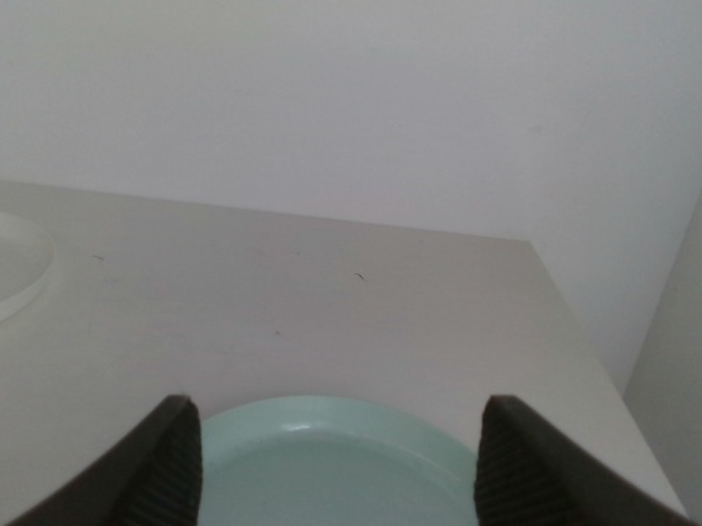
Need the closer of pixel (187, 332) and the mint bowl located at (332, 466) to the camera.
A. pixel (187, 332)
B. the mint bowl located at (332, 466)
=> B.
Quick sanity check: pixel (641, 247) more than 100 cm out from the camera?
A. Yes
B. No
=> B.
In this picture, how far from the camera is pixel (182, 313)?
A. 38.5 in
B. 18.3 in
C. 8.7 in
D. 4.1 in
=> B.
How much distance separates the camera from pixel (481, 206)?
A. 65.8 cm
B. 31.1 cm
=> A.
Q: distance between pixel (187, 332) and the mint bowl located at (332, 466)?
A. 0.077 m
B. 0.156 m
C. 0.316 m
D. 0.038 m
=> B.
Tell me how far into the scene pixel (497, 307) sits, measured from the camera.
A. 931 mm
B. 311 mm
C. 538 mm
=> C.
